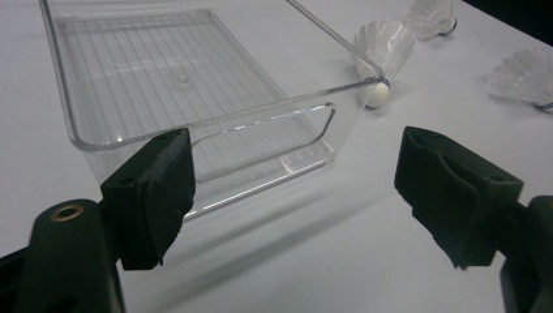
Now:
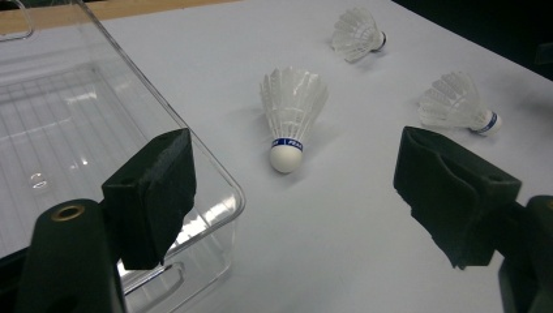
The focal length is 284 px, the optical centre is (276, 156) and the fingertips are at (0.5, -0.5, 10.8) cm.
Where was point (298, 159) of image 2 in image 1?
[386, 96]
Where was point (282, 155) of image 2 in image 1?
[374, 90]
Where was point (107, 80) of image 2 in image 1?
[223, 22]
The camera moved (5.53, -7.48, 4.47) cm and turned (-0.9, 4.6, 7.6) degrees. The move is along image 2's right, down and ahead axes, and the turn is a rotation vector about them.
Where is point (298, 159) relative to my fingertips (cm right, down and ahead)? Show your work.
Same point in image 1: (386, 96)
Lens distortion: small
Corrected for the turn = (386, 96) rotated by (0.9, -4.6, -7.6) degrees = (352, 81)
Parallax in y = 81 - 159 = -78 px
Pixels from centre = 81 - 156 = -75 px
Depth = (focal length · move down - pixels from centre · move ahead) / parallax = (284 · (-7.48) - (-75) · 4.47) / (-78) = (-2124.32 - (-335.25)) / (-78) = -1789.07 / (-78) = 22.9 cm
Right of the camera = (x - centre x) · depth / focal length = (298 - 276) · 22.9 / 284 = 1.8 cm
Down from the camera = (y - centre y) · depth / focal length = (159 - 156) · 22.9 / 284 = 0.2 cm
Offset = (right, down, depth) - fingertips = (1.8, 0.2, 22.9) - (0.5, -0.5, 10.8) = (1.3, 0.7, 12.1) cm
Is that point where the fingertips would close? no
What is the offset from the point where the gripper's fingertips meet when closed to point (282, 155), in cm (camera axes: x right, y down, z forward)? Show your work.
Same point in image 1: (374, 90)
Lens distortion: small
Corrected for the turn = (374, 90) rotated by (0.9, -4.6, -7.6) degrees = (340, 76)
Parallax in y = 76 - 155 = -79 px
Pixels from centre = 76 - 156 = -80 px
Depth = (focal length · move down - pixels from centre · move ahead) / parallax = (284 · (-7.48) - (-80) · 4.47) / (-79) = (-2124.32 - (-357.6)) / (-79) = -1766.72 / (-79) = 22.4 cm
Right of the camera = (x - centre x) · depth / focal length = (282 - 276) · 22.4 / 284 = 0.5 cm
Down from the camera = (y - centre y) · depth / focal length = (155 - 156) · 22.4 / 284 = -0.1 cm
Offset = (right, down, depth) - fingertips = (0.5, -0.1, 22.4) - (0.5, -0.5, 10.8) = (0.0, 0.4, 11.6) cm
Is that point where the fingertips would close? no
